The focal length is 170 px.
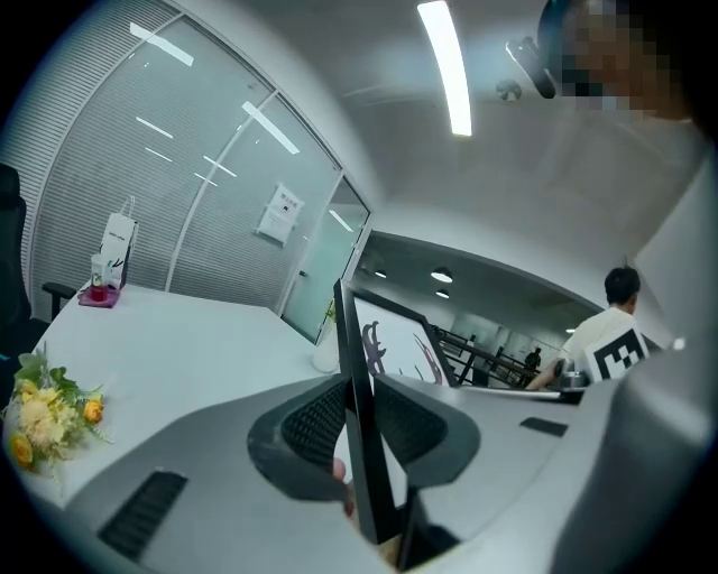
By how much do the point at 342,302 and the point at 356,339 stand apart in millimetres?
33

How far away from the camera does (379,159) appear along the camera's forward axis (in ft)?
7.51

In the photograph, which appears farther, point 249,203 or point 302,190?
point 302,190

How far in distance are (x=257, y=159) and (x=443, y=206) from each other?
2.49m

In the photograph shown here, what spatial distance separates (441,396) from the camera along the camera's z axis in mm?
72

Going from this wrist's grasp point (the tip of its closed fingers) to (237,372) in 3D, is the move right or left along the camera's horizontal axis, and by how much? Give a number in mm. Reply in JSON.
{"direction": "left", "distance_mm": 366}

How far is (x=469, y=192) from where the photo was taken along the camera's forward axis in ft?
7.02

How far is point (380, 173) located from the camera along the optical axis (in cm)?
242.9

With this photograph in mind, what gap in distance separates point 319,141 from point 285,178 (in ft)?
1.94

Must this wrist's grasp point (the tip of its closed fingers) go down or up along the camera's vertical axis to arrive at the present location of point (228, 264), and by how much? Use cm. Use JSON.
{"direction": "up", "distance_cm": 26.4}

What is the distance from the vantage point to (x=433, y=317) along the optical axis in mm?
5803

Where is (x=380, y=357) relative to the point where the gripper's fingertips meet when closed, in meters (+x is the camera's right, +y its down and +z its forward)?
(0.010, 0.002, 0.022)

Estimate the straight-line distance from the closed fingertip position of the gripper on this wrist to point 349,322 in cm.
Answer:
3.8

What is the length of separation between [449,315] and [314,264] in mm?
5070

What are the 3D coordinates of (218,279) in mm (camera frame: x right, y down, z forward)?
(-1169, -77, 1169)

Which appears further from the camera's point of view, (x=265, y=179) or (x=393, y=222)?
(x=393, y=222)

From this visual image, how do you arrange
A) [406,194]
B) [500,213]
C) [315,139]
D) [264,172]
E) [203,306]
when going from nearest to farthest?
[203,306] → [264,172] → [315,139] → [500,213] → [406,194]

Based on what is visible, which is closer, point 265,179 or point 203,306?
point 203,306

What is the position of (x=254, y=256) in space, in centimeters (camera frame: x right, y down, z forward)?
(-95.2, -30.0, 138.4)

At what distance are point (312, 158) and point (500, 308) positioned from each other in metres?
6.63

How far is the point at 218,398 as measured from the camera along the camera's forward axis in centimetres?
28.6

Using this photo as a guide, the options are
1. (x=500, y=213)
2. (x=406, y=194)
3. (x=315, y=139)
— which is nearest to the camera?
(x=315, y=139)

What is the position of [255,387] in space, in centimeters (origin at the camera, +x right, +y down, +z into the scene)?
(-28.8, 27.5, 38.9)

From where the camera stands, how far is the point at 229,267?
1220mm

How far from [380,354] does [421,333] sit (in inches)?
3.18

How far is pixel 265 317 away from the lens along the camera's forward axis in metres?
0.92

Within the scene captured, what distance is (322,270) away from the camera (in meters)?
2.75
